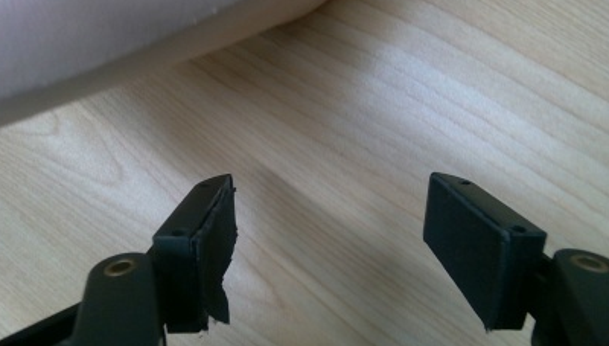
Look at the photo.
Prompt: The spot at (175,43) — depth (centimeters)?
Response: 5.7 centimeters

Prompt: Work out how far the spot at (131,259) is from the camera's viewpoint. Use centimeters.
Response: 6.7 centimeters

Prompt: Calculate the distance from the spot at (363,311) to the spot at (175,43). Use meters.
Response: 0.106 meters

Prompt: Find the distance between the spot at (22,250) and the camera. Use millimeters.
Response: 130 millimeters

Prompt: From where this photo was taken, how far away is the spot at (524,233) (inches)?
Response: 2.6 inches

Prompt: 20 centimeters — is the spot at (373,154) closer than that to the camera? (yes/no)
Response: yes

